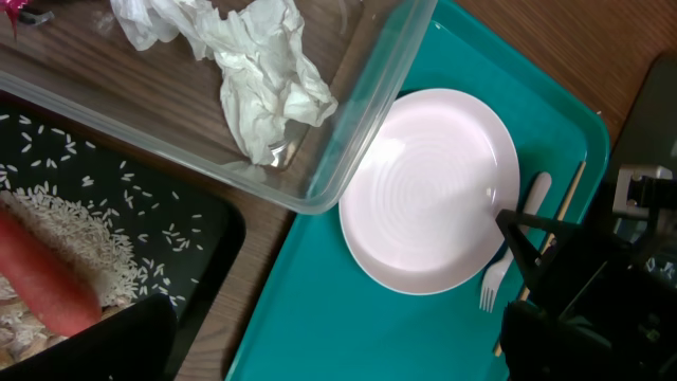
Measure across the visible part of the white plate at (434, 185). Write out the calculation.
Real span ≈ 19.4 cm
Edge pixels: (385, 286), (485, 104)
Span in pixels = √((485 - 385)² + (286 - 104)²) = 208 px
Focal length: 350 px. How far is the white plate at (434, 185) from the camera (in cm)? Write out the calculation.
Distance from the camera = focal length · real span / span in pixels = 350 · 19.4 / 208 = 32.6 cm
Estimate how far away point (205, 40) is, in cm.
22.0
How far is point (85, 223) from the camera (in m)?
0.24
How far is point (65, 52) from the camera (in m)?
0.22
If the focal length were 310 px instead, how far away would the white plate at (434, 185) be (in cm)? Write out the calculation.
Distance from the camera = focal length · real span / span in pixels = 310 · 19.4 / 208 = 28.9 cm
